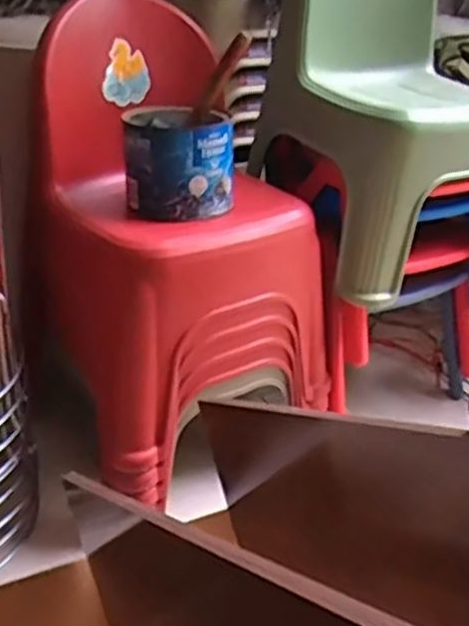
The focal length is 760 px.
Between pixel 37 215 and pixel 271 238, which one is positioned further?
pixel 37 215

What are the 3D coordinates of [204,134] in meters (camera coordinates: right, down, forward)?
(-0.040, -0.240, 1.030)

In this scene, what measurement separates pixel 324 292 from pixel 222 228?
0.857 feet

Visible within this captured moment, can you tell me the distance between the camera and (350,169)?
116.1 centimetres

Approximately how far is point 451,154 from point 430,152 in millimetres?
54

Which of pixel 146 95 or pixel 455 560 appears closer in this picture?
pixel 455 560

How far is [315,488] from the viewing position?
1.08 m

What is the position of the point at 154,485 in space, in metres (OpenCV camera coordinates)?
(-0.119, 0.256, 1.123)

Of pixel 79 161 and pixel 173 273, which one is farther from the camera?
pixel 79 161

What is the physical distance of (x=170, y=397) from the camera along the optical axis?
1.06 metres

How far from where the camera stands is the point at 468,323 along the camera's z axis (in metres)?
1.49

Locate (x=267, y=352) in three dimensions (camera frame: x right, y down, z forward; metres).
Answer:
(0.051, 0.060, 1.162)

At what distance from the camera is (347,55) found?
4.690 feet

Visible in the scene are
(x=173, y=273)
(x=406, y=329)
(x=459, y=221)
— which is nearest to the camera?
(x=173, y=273)

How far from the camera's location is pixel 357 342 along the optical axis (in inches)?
48.43

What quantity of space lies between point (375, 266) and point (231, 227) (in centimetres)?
25.4

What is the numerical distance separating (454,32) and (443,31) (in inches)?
1.46

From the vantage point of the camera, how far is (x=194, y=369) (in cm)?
107.5

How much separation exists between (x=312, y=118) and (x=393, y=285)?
0.29 m

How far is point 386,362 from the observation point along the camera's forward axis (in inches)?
64.89

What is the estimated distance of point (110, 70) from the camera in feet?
3.80

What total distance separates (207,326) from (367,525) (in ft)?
1.19

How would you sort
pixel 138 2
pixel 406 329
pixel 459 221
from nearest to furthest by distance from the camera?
1. pixel 138 2
2. pixel 459 221
3. pixel 406 329
